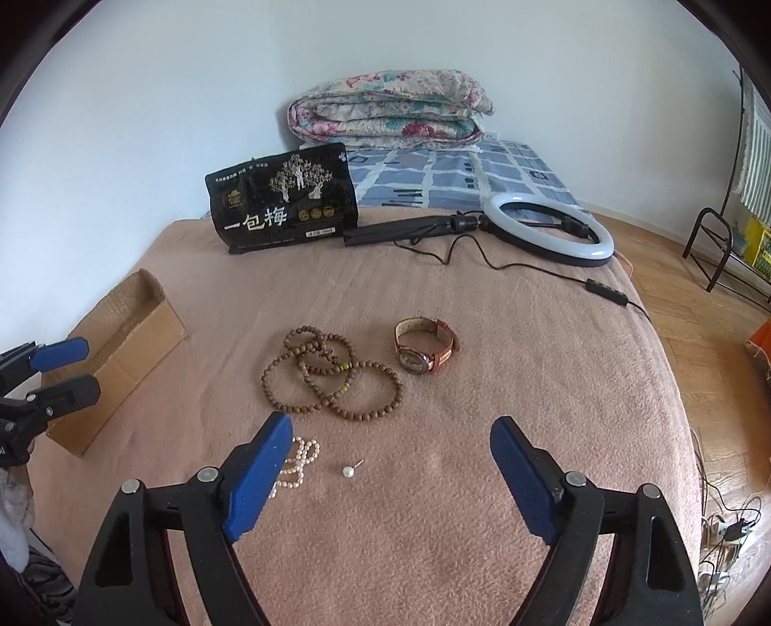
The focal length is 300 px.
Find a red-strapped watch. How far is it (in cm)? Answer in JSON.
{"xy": [416, 361], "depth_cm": 26.3}
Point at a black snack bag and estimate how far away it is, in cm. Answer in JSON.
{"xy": [298, 196], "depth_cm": 40.0}
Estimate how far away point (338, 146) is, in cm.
35.6
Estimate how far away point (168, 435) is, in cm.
22.7
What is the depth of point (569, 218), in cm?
46.6
